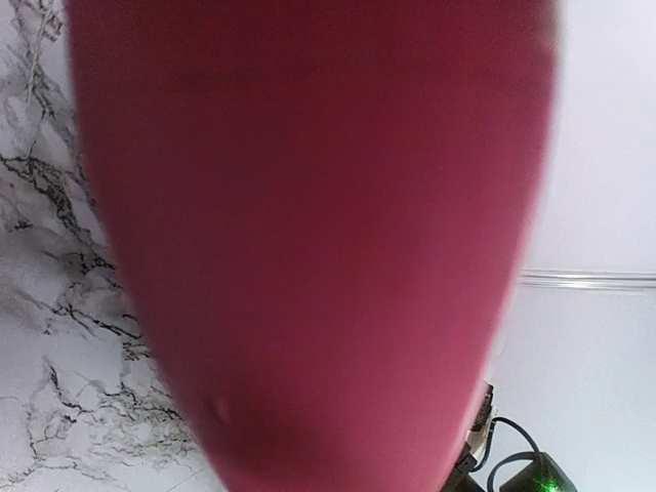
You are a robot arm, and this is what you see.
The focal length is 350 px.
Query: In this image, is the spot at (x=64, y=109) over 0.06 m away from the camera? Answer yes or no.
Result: yes
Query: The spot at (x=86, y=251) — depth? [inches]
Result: 4.9 in
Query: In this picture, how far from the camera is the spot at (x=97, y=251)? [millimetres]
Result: 130 mm
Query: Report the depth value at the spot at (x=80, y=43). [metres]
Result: 0.101 m
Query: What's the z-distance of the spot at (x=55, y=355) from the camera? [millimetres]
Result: 108 mm
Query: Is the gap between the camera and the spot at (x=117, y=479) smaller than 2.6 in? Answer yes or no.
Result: no
